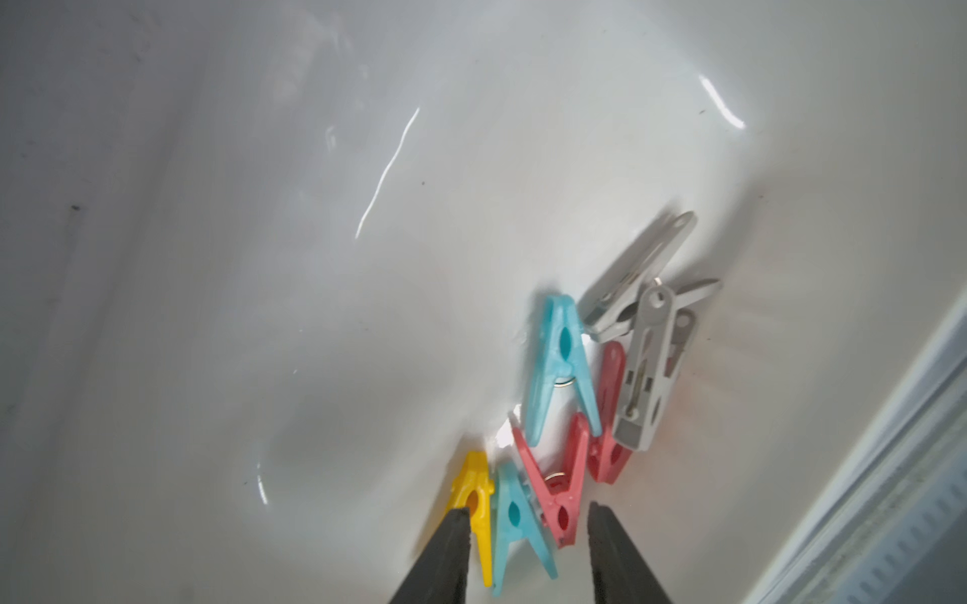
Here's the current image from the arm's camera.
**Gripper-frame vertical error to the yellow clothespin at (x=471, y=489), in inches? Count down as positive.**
1.3

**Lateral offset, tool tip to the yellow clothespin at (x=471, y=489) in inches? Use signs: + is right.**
-0.5

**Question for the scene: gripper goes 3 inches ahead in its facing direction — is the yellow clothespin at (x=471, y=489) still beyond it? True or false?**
False.

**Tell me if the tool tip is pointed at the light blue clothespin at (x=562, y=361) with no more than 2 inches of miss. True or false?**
True.

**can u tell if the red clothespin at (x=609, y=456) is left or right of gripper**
right

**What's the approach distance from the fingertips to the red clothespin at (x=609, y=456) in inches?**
1.7

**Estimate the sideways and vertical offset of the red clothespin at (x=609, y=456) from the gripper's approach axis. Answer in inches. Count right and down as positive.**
[1.8, 1.1]

